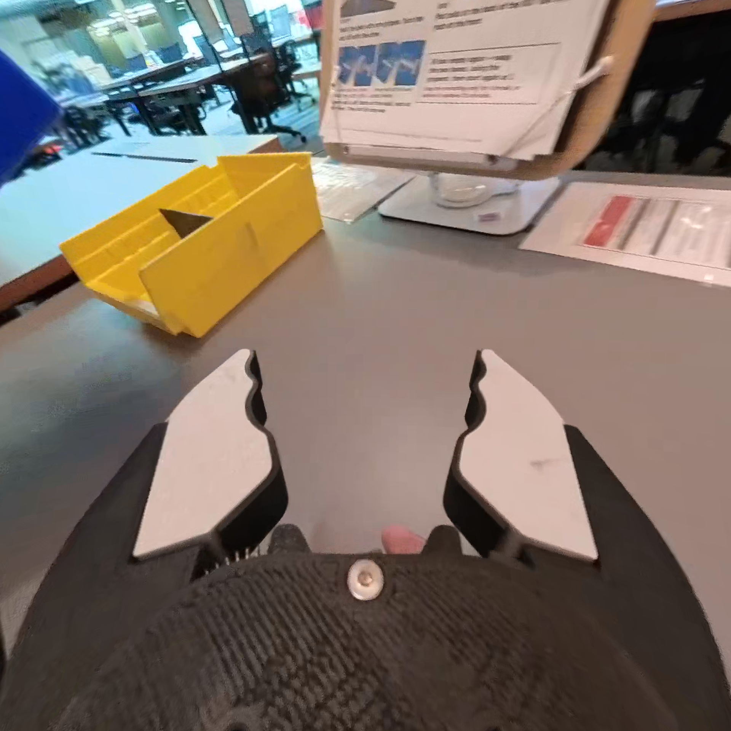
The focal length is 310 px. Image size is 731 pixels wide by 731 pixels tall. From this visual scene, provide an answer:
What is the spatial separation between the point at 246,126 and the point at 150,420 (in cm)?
341.0

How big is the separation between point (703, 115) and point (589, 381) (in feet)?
6.449

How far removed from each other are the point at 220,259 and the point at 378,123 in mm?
243

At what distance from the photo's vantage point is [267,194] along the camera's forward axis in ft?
1.257

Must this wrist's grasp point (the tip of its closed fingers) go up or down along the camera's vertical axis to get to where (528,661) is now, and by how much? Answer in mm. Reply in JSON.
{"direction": "down", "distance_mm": 48}

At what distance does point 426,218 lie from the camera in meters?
0.439

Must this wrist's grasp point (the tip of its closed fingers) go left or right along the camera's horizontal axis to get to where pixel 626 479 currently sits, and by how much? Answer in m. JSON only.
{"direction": "right", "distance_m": 0.164}

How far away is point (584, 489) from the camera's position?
0.069m

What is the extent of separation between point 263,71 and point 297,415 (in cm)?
377.5

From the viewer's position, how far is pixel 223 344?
1.187 feet

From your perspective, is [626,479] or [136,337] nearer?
[626,479]

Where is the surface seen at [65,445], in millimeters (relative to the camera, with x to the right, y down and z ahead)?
(-305, 81, 312)

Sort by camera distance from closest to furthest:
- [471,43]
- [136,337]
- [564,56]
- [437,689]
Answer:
1. [437,689]
2. [564,56]
3. [471,43]
4. [136,337]

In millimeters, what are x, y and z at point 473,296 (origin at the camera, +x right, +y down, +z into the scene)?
(115, -74, 327)

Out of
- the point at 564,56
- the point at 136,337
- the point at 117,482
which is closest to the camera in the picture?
the point at 117,482

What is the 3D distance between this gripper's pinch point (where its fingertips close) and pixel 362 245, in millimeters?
336

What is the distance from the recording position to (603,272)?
1.012ft

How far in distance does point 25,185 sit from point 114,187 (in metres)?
0.614

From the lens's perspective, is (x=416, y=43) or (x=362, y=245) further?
(x=362, y=245)

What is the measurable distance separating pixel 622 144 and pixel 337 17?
187.9 cm

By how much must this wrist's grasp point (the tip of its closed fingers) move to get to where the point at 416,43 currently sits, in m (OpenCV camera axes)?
(0.051, -0.318, 0.165)

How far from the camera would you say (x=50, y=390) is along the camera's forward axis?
0.375 m

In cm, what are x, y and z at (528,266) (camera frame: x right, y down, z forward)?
(17.9, -10.9, 33.7)

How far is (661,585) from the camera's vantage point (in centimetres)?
5.3

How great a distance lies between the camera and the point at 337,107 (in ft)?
1.268

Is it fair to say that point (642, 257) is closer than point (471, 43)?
No

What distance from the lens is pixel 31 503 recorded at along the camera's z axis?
276 millimetres
